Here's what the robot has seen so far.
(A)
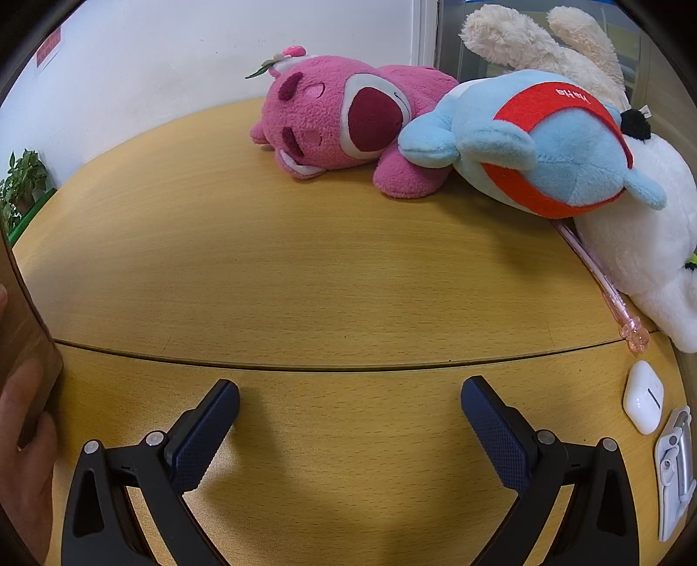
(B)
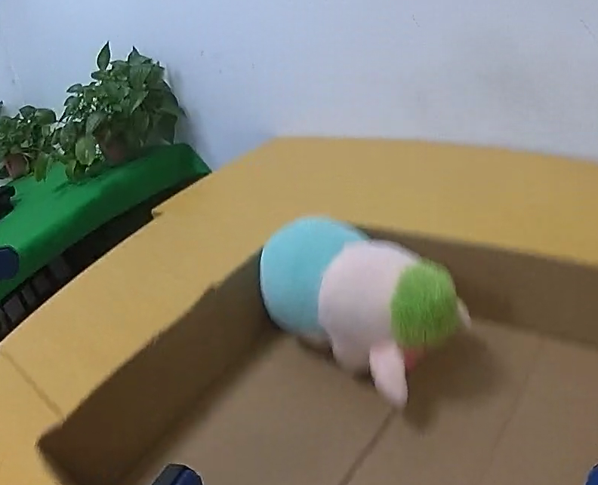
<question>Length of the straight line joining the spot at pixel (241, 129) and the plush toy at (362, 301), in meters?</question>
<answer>0.946</answer>
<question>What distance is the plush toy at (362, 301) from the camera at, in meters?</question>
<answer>0.356</answer>
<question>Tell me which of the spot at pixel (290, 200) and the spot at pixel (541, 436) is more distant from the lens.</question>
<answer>spot at pixel (290, 200)</answer>
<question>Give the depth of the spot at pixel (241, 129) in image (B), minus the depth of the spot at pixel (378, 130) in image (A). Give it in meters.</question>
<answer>1.038</answer>
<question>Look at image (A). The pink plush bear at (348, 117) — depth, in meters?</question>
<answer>0.161</answer>
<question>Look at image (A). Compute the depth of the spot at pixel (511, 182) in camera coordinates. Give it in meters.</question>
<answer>0.112</answer>
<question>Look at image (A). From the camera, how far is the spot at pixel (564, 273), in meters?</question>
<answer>0.151</answer>
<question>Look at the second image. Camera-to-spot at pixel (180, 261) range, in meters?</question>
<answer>0.669</answer>
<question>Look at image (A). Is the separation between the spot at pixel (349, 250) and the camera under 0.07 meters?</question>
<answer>no</answer>
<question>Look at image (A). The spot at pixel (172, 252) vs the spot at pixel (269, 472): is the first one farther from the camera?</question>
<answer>yes</answer>
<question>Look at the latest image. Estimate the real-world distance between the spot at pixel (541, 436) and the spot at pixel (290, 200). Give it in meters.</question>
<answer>0.559</answer>
